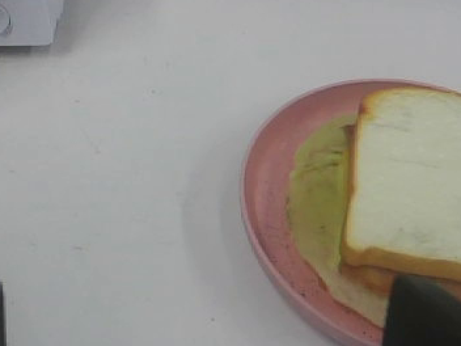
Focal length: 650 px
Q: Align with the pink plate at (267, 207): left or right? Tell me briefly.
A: Right!
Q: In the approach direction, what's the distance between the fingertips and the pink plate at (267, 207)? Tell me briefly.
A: Roughly 28.6 centimeters ahead of the tips.
